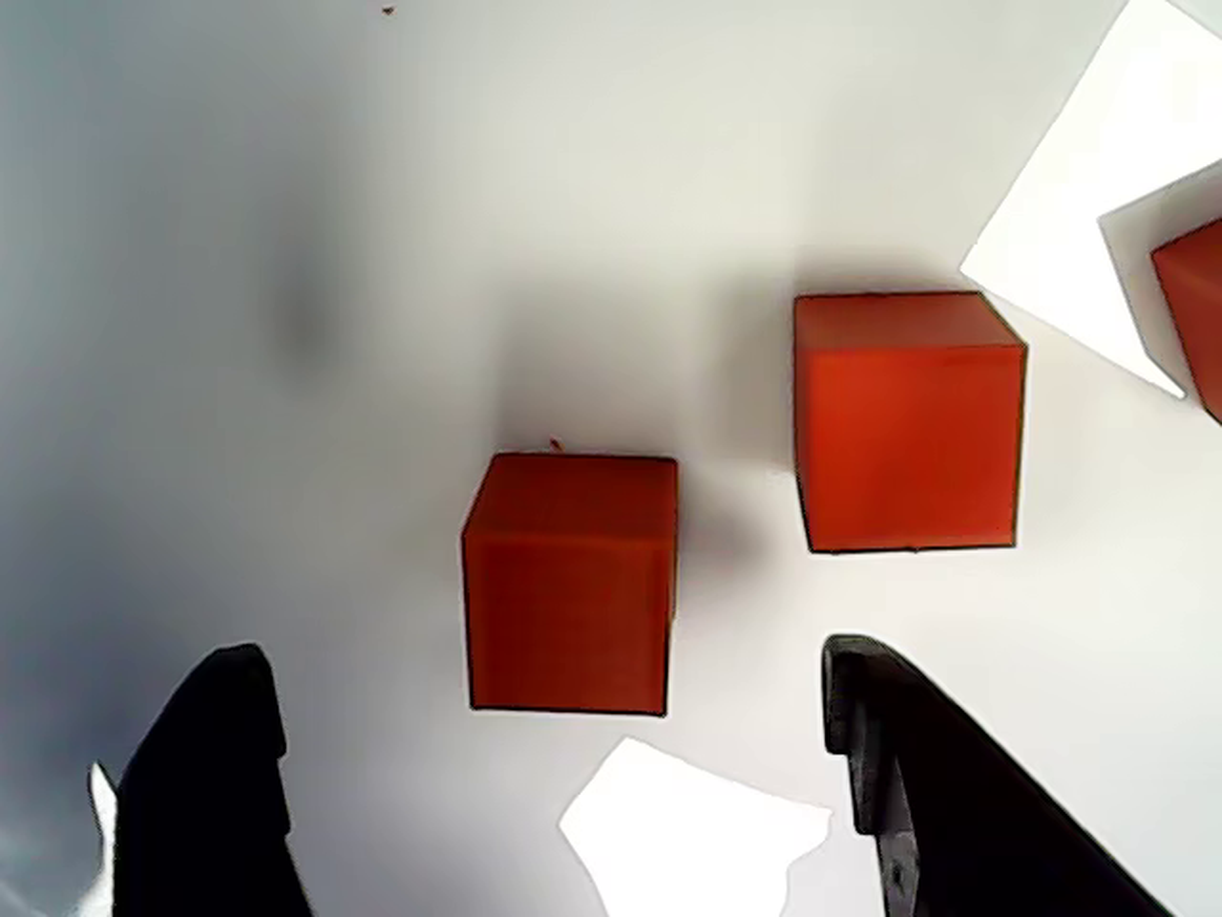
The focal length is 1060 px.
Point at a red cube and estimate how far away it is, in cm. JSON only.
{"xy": [569, 535], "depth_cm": 11.0}
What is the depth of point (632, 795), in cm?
14.5
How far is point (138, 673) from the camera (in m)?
0.142
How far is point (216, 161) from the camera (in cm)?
11.9
